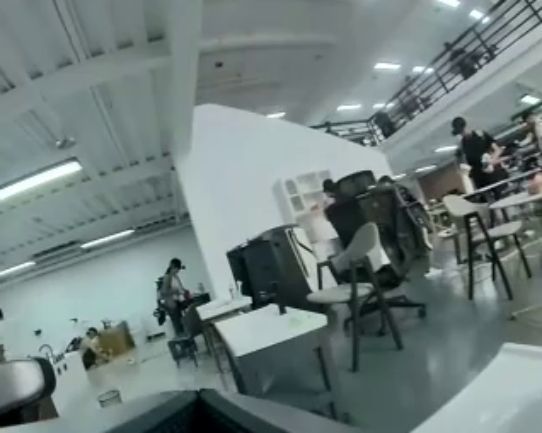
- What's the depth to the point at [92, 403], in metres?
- 2.04 m
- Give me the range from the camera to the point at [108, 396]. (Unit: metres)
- 1.68 m
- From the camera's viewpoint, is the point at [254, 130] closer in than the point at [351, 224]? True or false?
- False
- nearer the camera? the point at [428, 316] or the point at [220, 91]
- The point at [428, 316]
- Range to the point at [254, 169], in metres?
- 4.19 m
